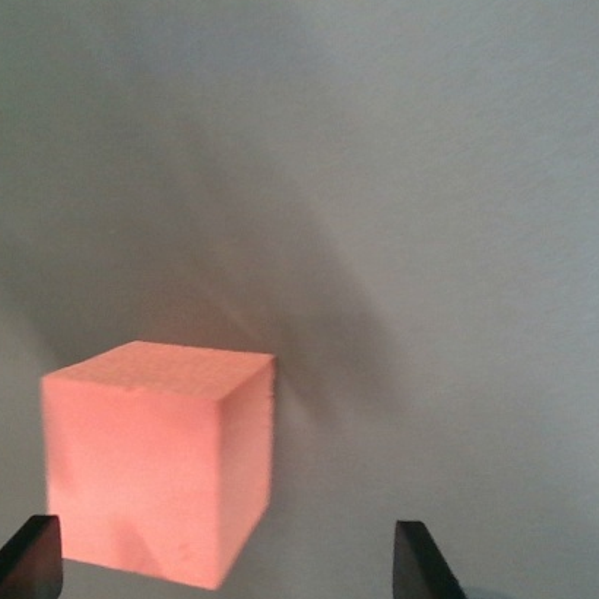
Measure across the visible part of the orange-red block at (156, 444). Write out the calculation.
Actual span ≈ 8.1 cm
Endpoints: (151, 575), (160, 343)
Span in pixels = √((160 − 151)² + (575 − 343)²) = 232 px
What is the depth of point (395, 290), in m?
0.192
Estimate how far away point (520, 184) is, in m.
0.173
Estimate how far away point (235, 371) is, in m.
0.185
